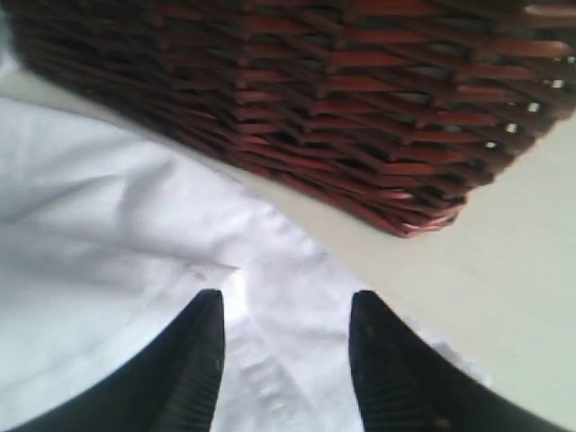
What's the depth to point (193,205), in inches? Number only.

10.2

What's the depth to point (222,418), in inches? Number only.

8.4

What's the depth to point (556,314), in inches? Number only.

10.1

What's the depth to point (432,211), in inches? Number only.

9.6

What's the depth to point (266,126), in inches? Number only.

9.0

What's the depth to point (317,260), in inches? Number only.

10.0

